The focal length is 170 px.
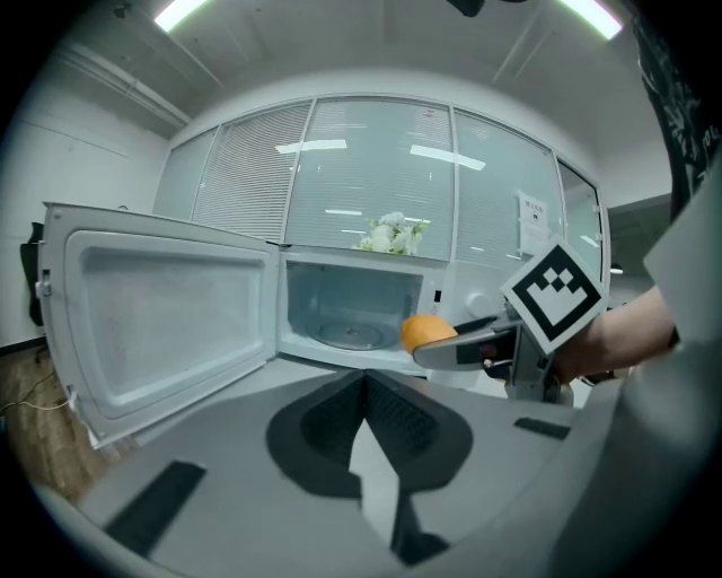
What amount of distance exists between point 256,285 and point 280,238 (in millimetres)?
911

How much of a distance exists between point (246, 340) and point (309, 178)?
1.121 meters

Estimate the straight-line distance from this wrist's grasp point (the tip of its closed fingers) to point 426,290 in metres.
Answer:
0.232

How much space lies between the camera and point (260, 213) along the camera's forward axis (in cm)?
105.7

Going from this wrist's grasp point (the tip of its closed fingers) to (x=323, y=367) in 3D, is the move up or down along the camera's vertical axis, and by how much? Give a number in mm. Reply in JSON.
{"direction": "down", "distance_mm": 120}

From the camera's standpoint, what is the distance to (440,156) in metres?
0.918

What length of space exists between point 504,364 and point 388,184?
1113 millimetres

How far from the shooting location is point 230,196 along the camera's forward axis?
1071 mm

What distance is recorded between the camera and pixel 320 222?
1020mm

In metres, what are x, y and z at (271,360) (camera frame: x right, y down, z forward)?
(-0.203, 0.162, 0.337)

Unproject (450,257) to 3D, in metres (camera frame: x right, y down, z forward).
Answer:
(0.542, -0.186, 0.966)

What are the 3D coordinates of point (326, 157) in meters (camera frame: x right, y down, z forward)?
(-0.244, -0.897, 0.986)

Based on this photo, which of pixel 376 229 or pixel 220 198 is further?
pixel 220 198

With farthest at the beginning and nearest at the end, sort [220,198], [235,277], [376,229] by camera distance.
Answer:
1. [220,198]
2. [376,229]
3. [235,277]

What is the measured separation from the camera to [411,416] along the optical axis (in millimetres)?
65

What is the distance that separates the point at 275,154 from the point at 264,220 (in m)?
0.551

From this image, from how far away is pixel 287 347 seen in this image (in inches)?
13.69

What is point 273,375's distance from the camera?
28.8 cm

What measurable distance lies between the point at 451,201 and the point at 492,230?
338 mm

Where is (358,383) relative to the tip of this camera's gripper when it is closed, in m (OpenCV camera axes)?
(-0.010, 0.004, -0.015)

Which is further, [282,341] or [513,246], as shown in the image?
[513,246]

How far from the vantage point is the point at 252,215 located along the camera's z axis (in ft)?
3.488

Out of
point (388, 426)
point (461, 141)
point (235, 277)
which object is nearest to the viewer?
point (388, 426)

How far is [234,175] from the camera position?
3.470ft

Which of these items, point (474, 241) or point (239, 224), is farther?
point (239, 224)

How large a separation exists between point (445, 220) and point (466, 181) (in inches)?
13.69

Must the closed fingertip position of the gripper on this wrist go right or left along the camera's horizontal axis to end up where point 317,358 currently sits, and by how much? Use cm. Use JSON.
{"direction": "left", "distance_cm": 10.3}
